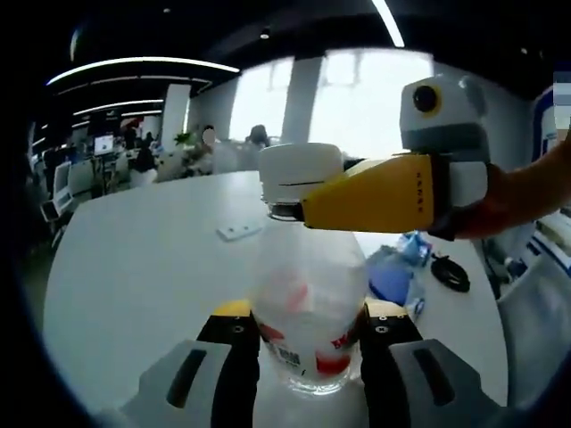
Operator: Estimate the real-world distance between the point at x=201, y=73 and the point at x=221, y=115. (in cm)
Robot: Roughly 148.2 centimetres.
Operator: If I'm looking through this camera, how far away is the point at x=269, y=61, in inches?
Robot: The camera is 108.5 inches from the point at x=269, y=61.
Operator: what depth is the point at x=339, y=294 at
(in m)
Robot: About 0.075 metres.
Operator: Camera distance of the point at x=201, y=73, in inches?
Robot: It's roughly 126.5 inches from the lens.
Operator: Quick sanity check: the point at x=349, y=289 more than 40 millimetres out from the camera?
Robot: Yep
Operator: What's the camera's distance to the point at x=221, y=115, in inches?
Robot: I'd say 149.8 inches.
